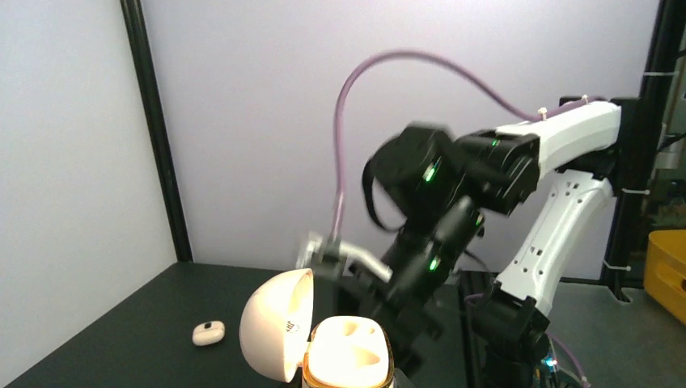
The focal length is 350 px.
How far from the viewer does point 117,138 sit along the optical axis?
0.767 metres

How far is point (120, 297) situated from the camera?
790mm

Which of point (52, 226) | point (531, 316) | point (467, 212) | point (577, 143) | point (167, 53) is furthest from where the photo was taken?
point (167, 53)

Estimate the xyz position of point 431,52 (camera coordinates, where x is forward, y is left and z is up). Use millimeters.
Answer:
(678, -166, 280)

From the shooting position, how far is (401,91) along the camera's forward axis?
2.349ft

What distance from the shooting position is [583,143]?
40.4 centimetres

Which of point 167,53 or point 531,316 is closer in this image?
point 531,316

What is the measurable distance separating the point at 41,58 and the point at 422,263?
29.02 inches

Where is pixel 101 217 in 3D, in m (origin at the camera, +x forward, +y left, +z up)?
(0.737, 0.516, -0.045)

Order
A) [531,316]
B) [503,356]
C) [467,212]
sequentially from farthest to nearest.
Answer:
1. [503,356]
2. [531,316]
3. [467,212]

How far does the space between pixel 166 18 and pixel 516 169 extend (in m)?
0.813

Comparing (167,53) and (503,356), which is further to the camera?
(167,53)

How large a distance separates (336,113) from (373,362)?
2.240 ft

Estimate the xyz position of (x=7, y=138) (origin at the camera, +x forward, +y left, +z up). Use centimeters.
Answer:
(56.3, 54.7, 9.4)

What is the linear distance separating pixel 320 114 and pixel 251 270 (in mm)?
415

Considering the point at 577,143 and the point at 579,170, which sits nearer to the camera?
the point at 577,143

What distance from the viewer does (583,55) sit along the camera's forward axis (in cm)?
62.0

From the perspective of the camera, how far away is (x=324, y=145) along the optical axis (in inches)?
31.04

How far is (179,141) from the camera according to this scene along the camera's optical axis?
0.872m

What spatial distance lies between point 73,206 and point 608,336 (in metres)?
0.998

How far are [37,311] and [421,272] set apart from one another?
2.326 ft

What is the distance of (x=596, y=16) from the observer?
59.7cm

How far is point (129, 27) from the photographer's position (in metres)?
0.776
